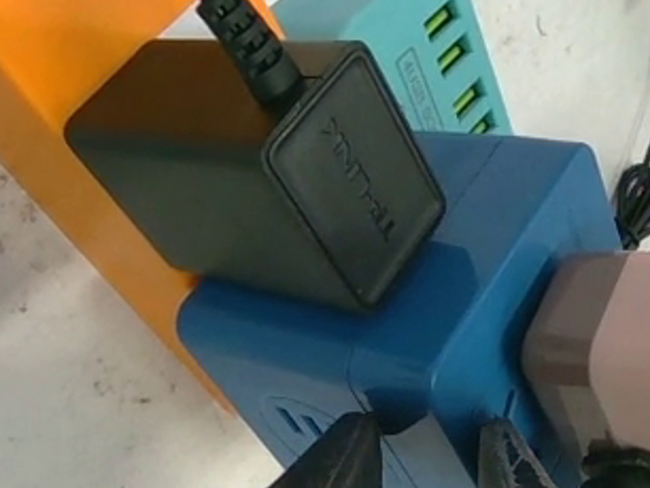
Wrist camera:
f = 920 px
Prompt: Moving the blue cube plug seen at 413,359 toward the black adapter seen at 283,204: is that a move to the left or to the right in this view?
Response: left

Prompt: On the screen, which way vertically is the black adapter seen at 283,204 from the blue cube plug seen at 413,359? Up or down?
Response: up

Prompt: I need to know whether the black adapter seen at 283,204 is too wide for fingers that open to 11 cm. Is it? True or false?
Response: false

